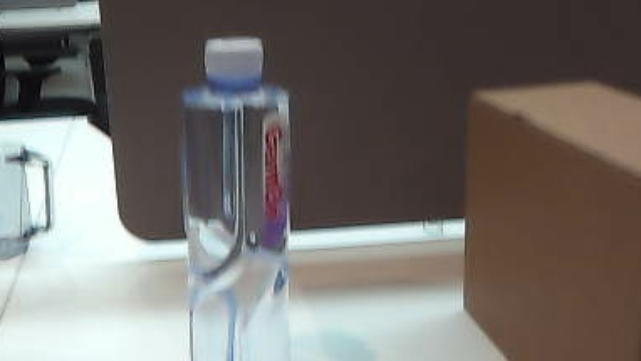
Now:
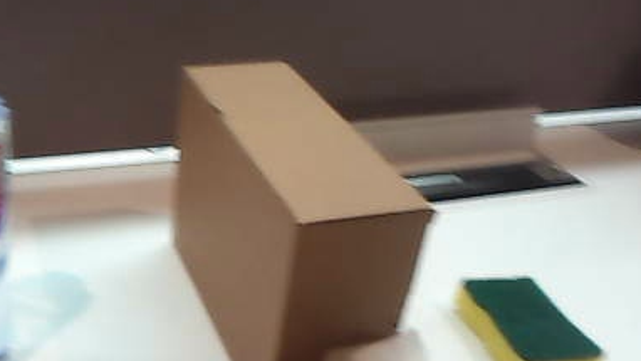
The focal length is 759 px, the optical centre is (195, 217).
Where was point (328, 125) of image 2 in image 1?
out of view
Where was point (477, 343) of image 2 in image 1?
out of view
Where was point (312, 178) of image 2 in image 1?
out of view
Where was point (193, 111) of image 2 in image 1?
[486, 133]
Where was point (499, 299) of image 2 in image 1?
out of view
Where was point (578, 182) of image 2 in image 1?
out of view
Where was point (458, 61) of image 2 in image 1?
out of view
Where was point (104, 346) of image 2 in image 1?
out of view
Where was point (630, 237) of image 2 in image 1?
out of view
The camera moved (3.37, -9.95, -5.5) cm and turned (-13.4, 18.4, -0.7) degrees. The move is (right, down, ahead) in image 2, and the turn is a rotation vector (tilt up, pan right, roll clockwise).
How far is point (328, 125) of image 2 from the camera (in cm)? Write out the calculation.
Same point in image 1: out of view, so can't triangulate
Depth by eye ~ 54.4 cm
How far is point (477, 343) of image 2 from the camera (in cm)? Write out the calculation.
Same point in image 1: out of view, so can't triangulate
Depth by eye ~ 63.1 cm
